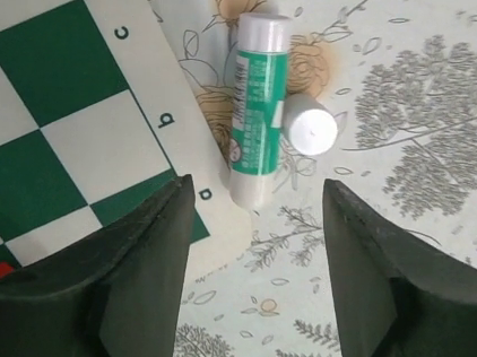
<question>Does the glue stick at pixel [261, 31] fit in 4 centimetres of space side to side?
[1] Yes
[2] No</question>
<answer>[1]</answer>
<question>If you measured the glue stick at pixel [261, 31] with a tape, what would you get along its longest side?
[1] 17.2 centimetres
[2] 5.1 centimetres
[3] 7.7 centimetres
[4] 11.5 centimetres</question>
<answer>[3]</answer>
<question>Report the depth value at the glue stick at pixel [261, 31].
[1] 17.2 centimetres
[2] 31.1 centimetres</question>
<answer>[1]</answer>
